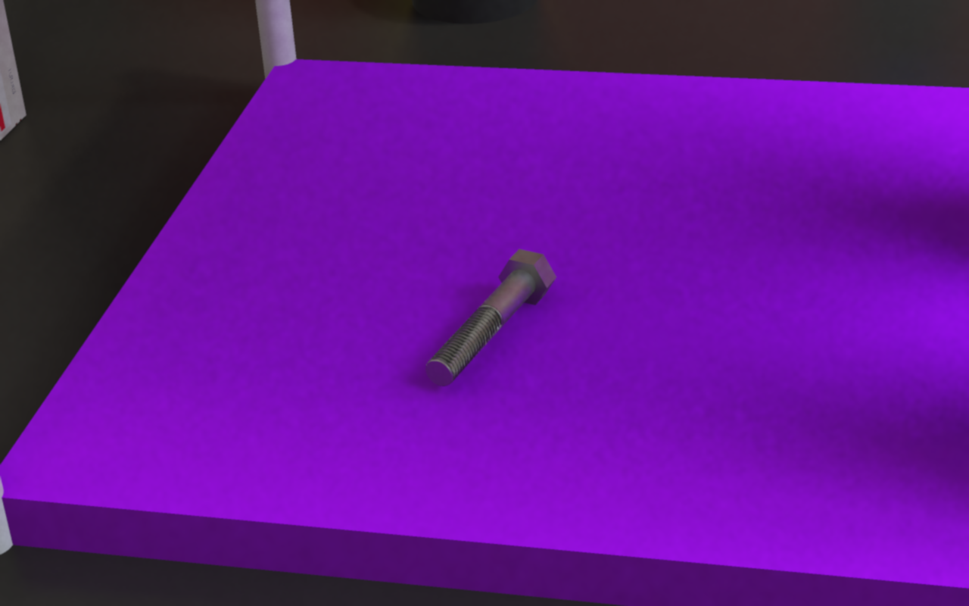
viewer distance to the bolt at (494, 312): 492 mm.
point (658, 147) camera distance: 583 mm.
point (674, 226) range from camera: 542 mm.
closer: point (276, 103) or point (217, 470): Point (217, 470).
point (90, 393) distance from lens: 488 mm.
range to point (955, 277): 512 mm.
